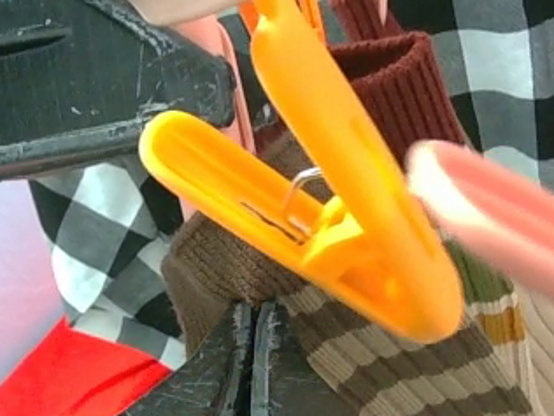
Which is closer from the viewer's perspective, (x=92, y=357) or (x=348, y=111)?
(x=348, y=111)

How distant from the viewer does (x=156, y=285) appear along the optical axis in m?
0.485

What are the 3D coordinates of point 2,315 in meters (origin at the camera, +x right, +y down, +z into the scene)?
(-0.300, 0.117, 0.750)

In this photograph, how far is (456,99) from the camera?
411 mm

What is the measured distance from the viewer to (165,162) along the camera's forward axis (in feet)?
0.359

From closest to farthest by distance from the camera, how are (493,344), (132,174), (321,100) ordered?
(321,100)
(493,344)
(132,174)

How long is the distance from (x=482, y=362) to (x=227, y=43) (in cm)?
9.0

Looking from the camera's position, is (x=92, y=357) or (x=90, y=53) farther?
(x=92, y=357)

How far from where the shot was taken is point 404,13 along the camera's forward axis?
387mm

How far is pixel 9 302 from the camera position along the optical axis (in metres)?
0.749

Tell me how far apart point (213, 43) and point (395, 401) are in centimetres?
8.9

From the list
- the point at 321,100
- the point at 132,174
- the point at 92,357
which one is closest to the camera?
the point at 321,100

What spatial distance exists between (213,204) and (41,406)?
60.8 centimetres

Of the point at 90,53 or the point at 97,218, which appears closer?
the point at 90,53

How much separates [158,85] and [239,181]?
0.033 meters

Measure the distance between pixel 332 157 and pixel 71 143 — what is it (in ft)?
0.205

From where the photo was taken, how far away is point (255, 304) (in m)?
0.144

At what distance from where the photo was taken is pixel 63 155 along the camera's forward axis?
0.136m

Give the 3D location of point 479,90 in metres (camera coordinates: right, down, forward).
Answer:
(0.117, -0.068, 0.401)

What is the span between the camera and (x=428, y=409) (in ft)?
0.523

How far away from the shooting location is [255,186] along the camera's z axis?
0.112m

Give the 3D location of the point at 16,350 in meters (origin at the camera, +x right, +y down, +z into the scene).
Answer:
(-0.292, 0.159, 0.766)

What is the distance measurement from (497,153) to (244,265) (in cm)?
31.6
